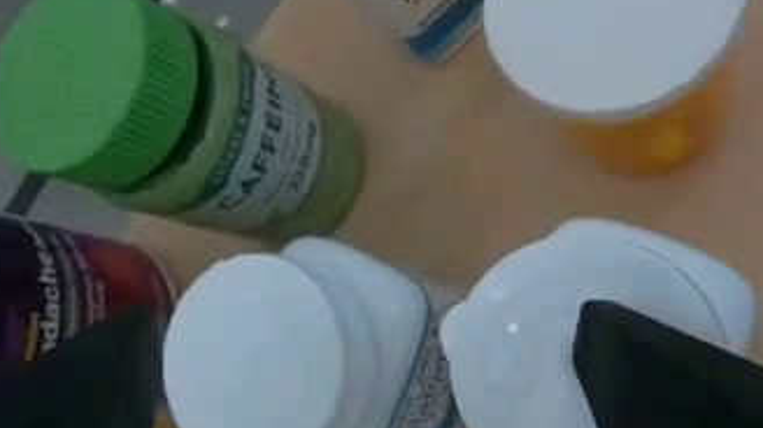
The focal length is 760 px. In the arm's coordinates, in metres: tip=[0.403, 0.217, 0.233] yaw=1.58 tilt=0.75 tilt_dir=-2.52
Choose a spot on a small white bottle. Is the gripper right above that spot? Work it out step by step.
Small white bottle: pixel (305, 366)
Spot straight below the gripper: (458, 353)
Error right in the picture: about -0.017 m
Error up in the picture: about -0.003 m
Picture right, in the arm's axes = (cos(yaw), sin(yaw)) = (cos(1.58), sin(1.58)) = (-0.009, 1.000)
Picture up, in the arm's axes = (-sin(yaw), cos(yaw)) = (-1.000, -0.009)
Move = error right * picture right + error up * picture up = -0.017 * (-0.009, 1.000) + (-0.003) * (-1.000, -0.009) = (0.003, -0.017) m
Goal = tip + move = (0.403, 0.217) + (0.003, -0.017) = (0.406, 0.200) m
Distance to move = sqrt(0.003^2 + (-0.017)^2) = 0.017 m
Lined up (within 0.02 m)? 0.017 < 0.02, so yes
